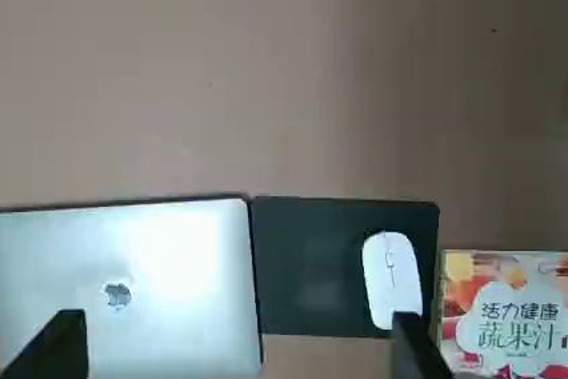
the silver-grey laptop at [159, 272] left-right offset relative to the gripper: left 12.2 cm
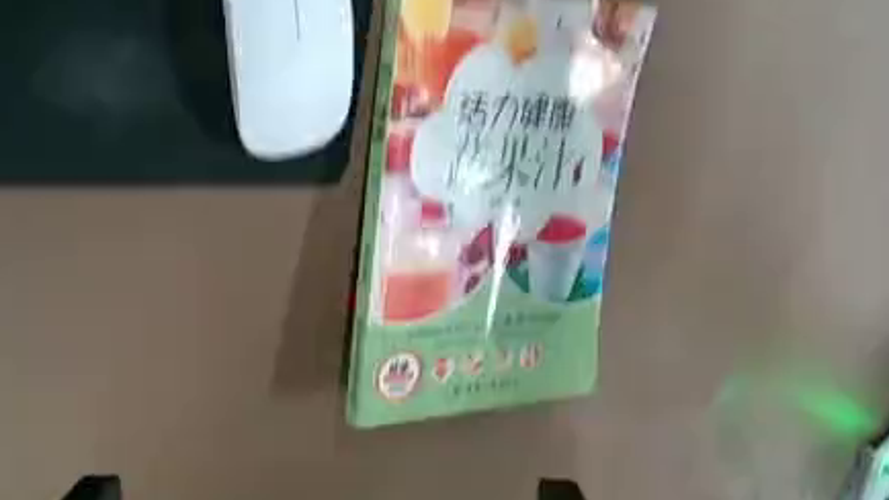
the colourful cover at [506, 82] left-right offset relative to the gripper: right 7.4 cm
